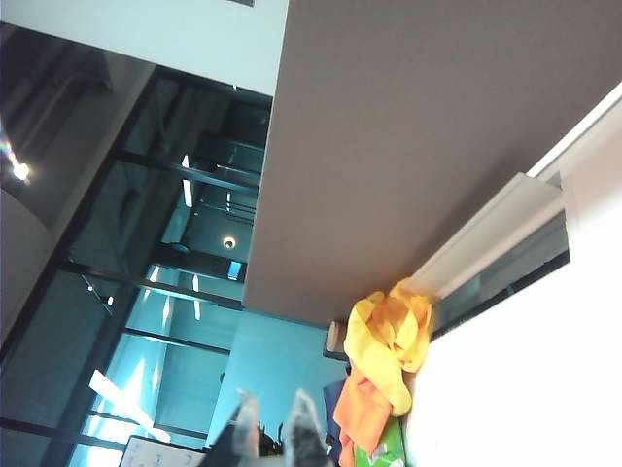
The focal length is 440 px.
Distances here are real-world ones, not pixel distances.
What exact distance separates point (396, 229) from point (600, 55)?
1.202 ft

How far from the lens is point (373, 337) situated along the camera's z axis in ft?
2.667

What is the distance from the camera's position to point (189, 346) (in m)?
4.956

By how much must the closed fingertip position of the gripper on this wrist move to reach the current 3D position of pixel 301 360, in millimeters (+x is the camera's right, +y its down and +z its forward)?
(-96, 868, 3026)

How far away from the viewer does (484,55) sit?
41.9 cm

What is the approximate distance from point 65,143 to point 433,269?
3603 mm

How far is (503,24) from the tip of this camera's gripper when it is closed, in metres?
0.405

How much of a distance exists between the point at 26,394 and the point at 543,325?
4.121 metres

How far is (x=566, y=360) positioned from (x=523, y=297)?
0.351 ft

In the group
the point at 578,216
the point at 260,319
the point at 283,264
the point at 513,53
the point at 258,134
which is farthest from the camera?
the point at 258,134

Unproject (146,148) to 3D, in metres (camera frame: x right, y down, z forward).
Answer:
(-1.879, -0.923, 4.894)

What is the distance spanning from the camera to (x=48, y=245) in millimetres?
3340

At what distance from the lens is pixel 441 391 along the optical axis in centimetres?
66.6

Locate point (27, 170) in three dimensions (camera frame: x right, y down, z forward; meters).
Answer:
(-2.045, -0.434, 3.142)

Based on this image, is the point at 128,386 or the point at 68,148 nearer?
the point at 68,148

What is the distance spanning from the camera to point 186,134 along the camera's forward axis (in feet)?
18.128

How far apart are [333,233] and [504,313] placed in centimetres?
29.8

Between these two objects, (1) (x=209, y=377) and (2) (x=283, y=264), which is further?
(1) (x=209, y=377)

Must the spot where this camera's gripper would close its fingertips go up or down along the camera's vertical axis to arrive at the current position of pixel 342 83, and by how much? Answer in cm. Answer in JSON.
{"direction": "up", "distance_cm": 19.6}

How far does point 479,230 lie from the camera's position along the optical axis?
59.9 cm

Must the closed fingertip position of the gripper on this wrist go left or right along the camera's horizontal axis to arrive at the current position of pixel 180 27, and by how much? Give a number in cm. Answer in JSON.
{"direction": "left", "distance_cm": 61.6}

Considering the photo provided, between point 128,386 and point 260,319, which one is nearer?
point 260,319

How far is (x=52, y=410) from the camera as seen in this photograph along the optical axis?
155.06 inches

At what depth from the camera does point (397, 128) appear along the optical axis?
516mm

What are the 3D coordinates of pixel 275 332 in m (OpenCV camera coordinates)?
(-0.307, 0.748, 3.302)

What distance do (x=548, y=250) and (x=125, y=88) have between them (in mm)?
4400

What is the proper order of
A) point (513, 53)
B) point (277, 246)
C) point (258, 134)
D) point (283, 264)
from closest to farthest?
1. point (513, 53)
2. point (277, 246)
3. point (283, 264)
4. point (258, 134)
